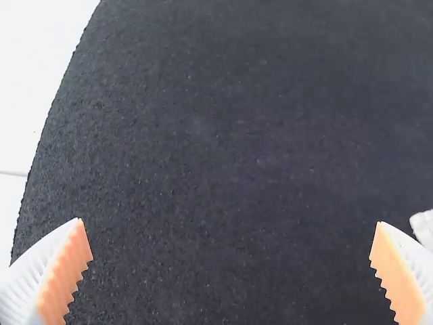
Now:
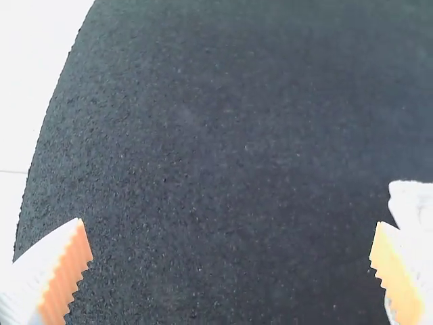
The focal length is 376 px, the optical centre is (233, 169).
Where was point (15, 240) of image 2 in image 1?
[12, 245]
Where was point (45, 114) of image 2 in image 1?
[47, 116]
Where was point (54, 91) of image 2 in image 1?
[57, 93]
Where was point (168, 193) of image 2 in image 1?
[175, 205]
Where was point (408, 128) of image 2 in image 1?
[420, 145]
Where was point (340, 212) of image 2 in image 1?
[353, 229]
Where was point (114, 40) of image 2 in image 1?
[121, 43]
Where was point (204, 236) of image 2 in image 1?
[213, 252]
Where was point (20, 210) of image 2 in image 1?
[18, 215]
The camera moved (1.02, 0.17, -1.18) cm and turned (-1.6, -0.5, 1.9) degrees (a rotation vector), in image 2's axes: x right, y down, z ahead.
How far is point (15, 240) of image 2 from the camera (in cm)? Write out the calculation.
Same point in image 1: (12, 245)
Lens distortion: too large to triangulate
Depth by eye ≈ 22.3 cm
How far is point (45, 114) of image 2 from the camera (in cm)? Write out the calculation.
Same point in image 1: (47, 116)
Lens distortion: too large to triangulate
Depth by eye ≈ 27.8 cm
